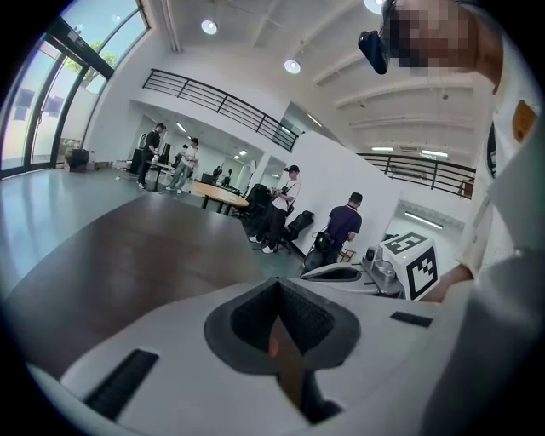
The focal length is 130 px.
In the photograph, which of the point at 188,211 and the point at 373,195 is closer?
the point at 188,211

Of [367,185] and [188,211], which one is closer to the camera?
[188,211]

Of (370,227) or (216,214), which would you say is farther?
(370,227)

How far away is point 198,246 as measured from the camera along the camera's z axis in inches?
22.24

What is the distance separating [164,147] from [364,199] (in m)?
10.236

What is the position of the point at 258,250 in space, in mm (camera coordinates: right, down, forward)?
(-319, 680, 2466)

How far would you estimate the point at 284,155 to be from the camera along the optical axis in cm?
478.6

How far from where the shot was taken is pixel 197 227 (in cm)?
71.5

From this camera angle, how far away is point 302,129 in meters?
6.337

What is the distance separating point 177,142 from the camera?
637.0 cm

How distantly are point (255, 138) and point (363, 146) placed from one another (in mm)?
6809

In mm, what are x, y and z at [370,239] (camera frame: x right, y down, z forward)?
(1560, 385, 1811)

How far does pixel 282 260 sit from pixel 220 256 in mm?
2107

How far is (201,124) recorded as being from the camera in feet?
11.826

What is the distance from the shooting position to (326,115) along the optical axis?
5.101 meters

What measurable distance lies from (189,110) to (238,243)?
16.196ft

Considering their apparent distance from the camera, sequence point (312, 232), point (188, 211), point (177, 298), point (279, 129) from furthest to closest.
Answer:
point (279, 129) > point (312, 232) > point (188, 211) > point (177, 298)

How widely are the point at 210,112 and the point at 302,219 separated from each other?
446.4 cm

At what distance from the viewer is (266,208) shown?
3.074m

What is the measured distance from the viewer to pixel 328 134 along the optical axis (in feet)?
19.142

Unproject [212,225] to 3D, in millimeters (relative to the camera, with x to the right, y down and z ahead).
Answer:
(-433, 62, 842)

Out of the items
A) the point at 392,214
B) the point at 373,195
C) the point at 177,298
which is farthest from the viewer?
the point at 373,195

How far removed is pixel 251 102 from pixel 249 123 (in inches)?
34.34
